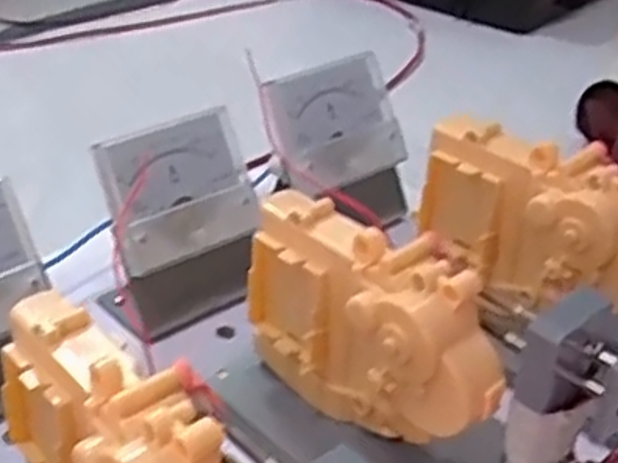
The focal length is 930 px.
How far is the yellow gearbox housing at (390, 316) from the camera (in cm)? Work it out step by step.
Endpoints: (256, 345), (495, 345)
Actual size: about 7.9 cm
Size in pixels = 495 - 256 = 239 px
Distance = focal length * actual size / size in pixels = 930 * 7.9 / 239 = 30.7 cm
